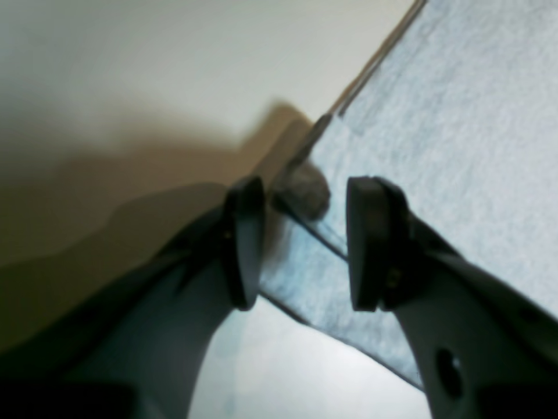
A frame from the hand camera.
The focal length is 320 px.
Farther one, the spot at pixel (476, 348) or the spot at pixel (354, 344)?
spot at pixel (354, 344)
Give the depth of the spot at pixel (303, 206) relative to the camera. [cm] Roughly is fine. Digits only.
14
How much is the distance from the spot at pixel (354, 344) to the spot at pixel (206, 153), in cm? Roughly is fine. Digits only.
11
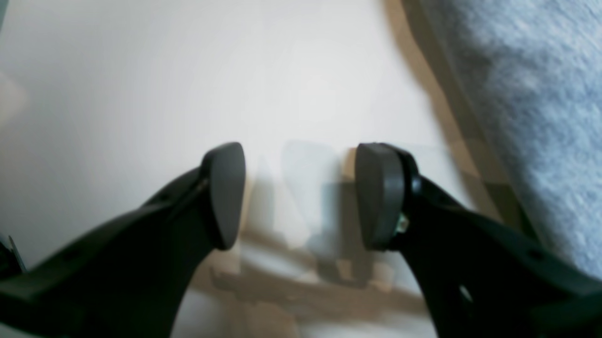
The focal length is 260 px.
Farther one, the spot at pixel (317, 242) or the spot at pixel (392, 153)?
spot at pixel (317, 242)
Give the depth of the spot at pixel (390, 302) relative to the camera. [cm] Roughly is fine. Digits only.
14
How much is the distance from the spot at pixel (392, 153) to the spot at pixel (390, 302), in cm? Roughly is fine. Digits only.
10
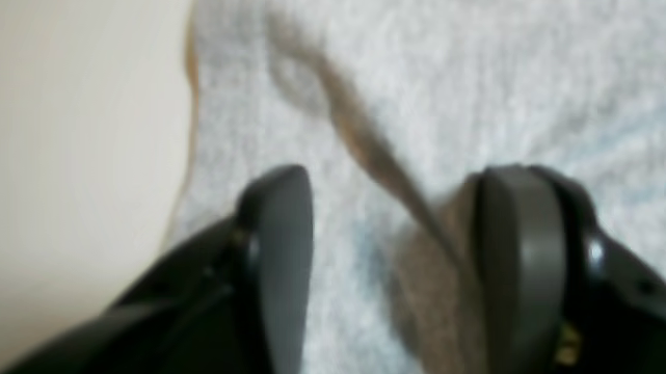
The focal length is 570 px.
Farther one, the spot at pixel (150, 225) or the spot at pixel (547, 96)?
spot at pixel (150, 225)
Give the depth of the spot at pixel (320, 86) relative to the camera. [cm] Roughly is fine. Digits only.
14
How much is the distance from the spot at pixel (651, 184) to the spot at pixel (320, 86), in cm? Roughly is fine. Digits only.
8
